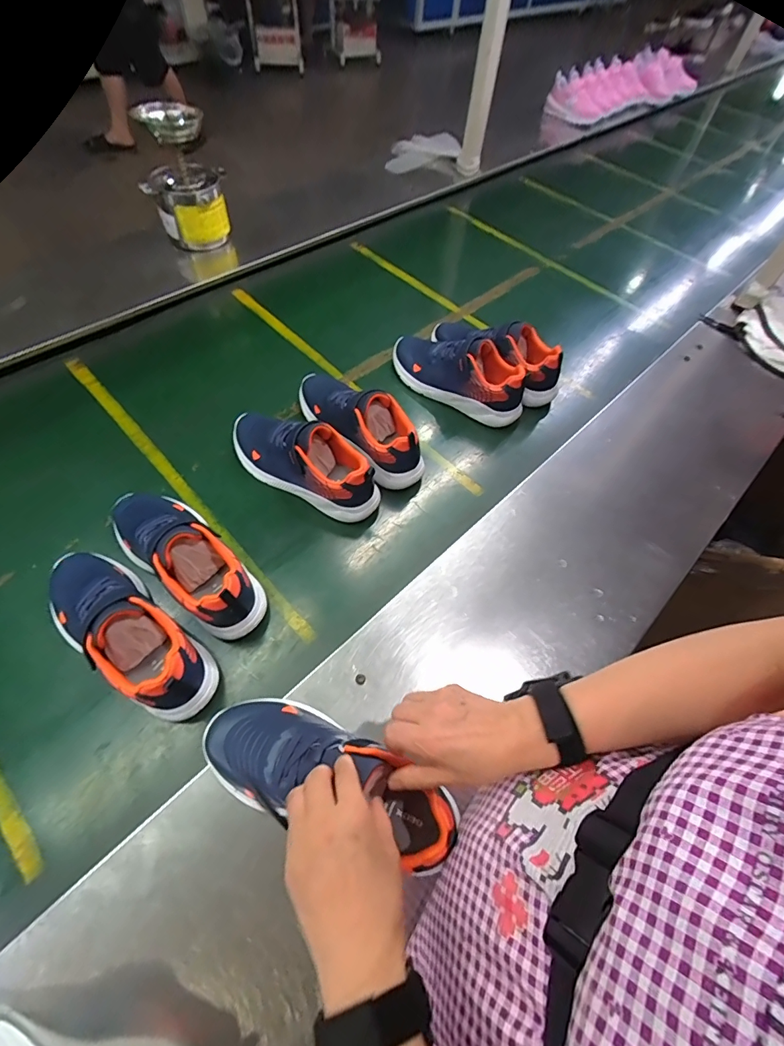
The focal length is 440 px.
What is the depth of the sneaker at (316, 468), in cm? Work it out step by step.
Opposite edges: (234, 422), (380, 498)
True size parallel to the image plane ≈ 25.2 cm
Size in the image = √((380 - 234)² + (498 - 422)²) = 165 px
Distance from the camera = focal length × true size / size in the image = 440 × 25.2 / 165 = 67.2 cm
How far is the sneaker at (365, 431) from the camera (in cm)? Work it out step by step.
Opposite edges: (307, 375), (421, 479)
True size parallel to the image plane ≈ 25.3 cm
Size in the image = √((421 - 307)² + (479 - 375)²) = 154 px
Distance from the camera = focal length × true size / size in the image = 440 × 25.3 / 154 = 72.3 cm
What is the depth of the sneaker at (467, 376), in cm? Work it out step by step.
Opposite edges: (394, 345), (523, 407)
True size parallel to the image plane ≈ 26.5 cm
Size in the image = √((523 - 394)² + (407 - 345)²) = 143 px
Distance from the camera = focal length × true size / size in the image = 440 × 26.5 / 143 = 81.5 cm
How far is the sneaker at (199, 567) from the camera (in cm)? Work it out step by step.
Opposite edges: (121, 497), (259, 625)
True size parallel to the image plane ≈ 24.8 cm
Size in the image = √((259 - 121)² + (625 - 497)²) = 188 px
Distance from the camera = focal length × true size / size in the image = 440 × 24.8 / 188 = 58.0 cm
